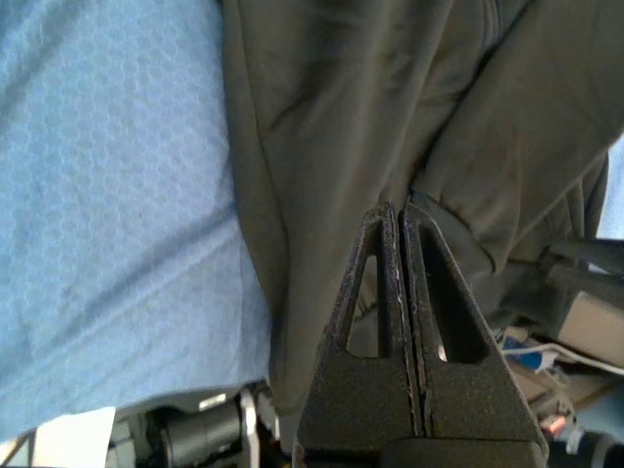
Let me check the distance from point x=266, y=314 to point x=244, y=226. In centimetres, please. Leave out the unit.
7.8
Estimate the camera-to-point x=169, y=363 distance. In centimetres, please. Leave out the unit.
30.4
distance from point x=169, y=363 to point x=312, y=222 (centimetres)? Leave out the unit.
13.7
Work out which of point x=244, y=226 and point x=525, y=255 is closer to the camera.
point x=244, y=226
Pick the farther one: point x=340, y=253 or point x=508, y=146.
point x=508, y=146
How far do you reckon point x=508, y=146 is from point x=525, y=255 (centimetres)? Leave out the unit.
11.9
